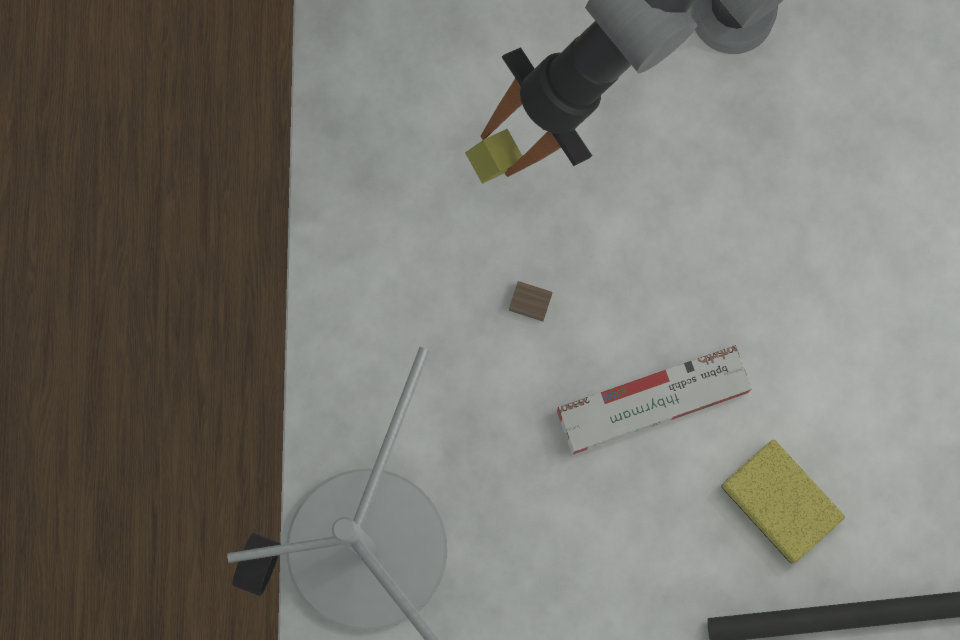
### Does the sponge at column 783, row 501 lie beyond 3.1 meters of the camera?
no

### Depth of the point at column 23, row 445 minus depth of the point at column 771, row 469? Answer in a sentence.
The point at column 23, row 445 is 0.94 meters farther back.

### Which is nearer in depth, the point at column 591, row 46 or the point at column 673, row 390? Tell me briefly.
The point at column 591, row 46.

